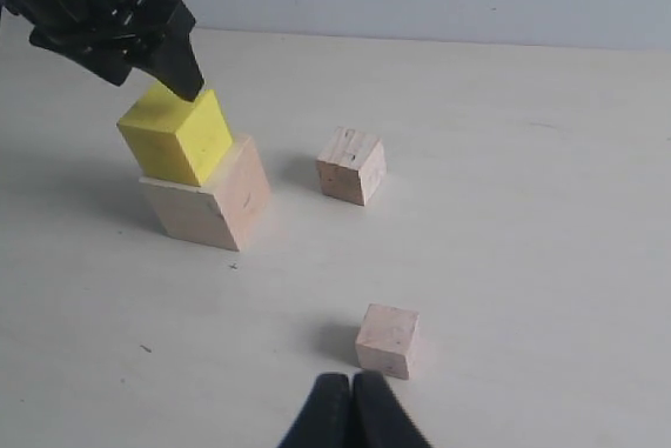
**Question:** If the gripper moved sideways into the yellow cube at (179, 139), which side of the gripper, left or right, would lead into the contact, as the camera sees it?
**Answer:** left

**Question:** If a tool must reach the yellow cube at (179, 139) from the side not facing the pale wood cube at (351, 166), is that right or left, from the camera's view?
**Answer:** left

